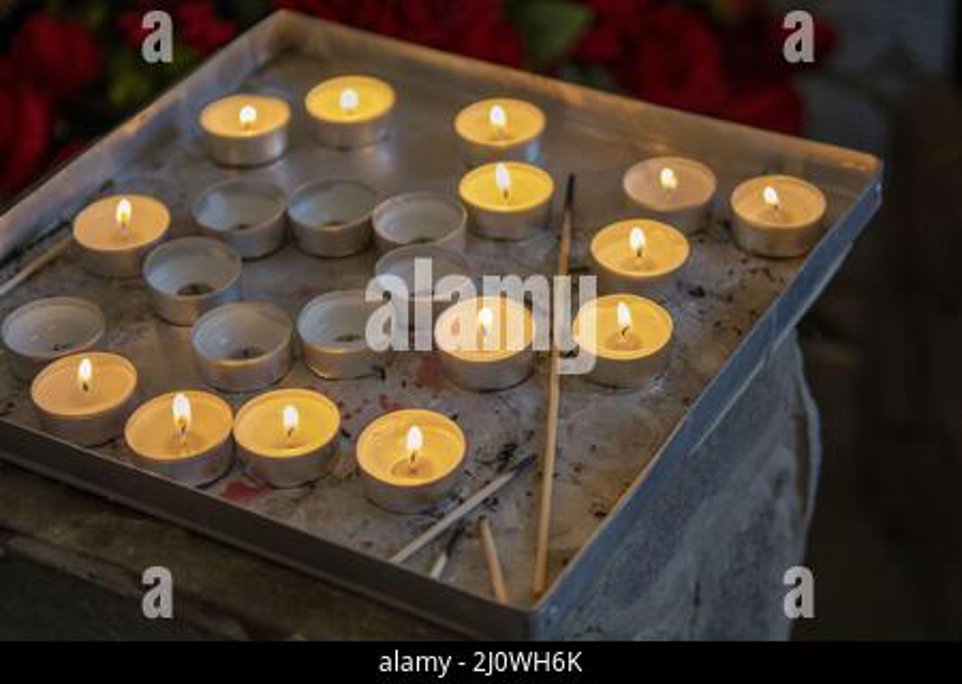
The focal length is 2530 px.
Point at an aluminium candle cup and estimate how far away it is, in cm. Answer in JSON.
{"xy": [392, 454], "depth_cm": 94.0}
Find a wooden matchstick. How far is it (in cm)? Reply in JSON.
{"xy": [550, 413], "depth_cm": 94.7}
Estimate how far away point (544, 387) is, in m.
0.972
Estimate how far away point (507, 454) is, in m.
0.941
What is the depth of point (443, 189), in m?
1.085
